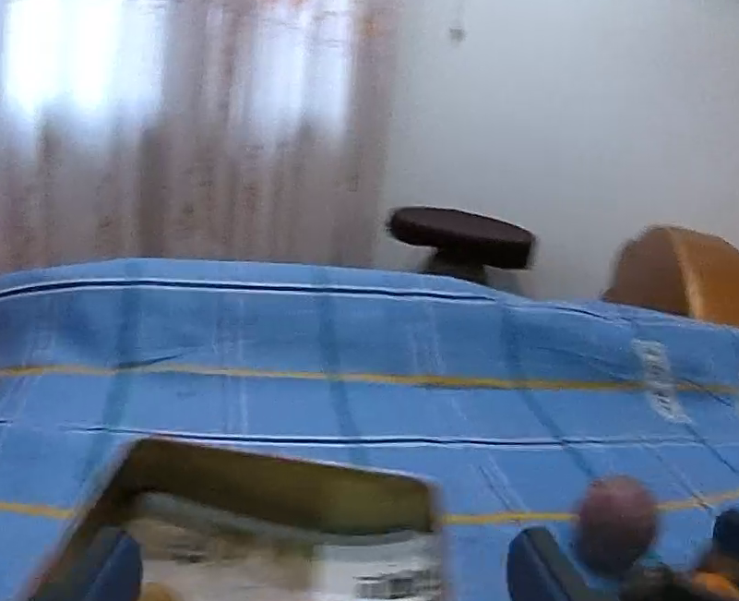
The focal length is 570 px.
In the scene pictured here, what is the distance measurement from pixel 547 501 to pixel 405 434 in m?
0.10

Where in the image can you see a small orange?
(712,580)

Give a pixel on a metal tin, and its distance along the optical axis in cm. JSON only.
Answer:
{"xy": [412, 495], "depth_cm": 24.8}

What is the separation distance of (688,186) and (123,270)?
2534 millimetres

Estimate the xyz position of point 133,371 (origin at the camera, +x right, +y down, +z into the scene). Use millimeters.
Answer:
(-173, 49, 385)

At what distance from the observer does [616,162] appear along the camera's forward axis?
2.36m

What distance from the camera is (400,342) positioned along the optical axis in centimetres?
44.9

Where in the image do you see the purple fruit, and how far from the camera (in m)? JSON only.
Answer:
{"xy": [617, 515], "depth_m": 0.251}

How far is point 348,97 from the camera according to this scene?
219.4 centimetres

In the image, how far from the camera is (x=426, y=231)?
2.16m

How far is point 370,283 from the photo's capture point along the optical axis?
0.48m

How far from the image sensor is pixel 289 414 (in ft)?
1.21

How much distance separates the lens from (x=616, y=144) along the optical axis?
234.2 cm

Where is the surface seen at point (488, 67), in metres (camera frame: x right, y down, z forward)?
(0.562, -1.094, 2.441)

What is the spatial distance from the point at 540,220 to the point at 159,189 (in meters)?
1.78

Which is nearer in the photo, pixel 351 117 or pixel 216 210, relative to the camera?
pixel 216 210

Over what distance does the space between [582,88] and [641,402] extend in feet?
7.45

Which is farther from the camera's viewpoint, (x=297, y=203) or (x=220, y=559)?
(x=297, y=203)

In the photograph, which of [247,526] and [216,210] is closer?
[247,526]

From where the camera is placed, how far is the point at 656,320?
525 millimetres
